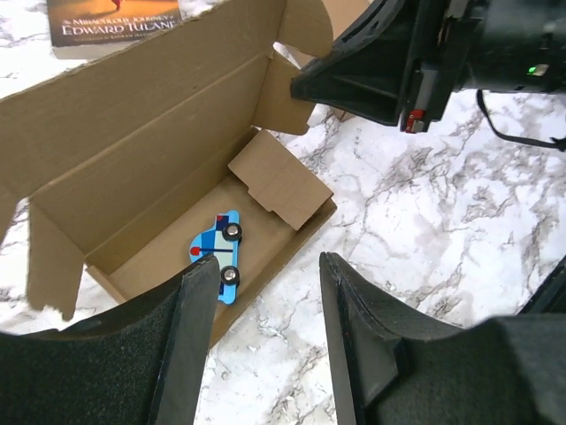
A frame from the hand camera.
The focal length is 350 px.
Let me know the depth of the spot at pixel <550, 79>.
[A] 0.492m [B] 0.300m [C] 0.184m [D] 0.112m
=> C
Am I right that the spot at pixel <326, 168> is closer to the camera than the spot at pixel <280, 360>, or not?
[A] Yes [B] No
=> B
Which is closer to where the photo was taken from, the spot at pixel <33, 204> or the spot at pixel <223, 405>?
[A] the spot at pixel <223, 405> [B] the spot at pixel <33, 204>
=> B
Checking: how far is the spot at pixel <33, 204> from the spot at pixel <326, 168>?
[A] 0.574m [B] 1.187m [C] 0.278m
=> C
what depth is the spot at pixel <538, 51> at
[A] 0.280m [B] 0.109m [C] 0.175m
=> C
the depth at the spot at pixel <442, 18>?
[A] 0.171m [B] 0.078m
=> A
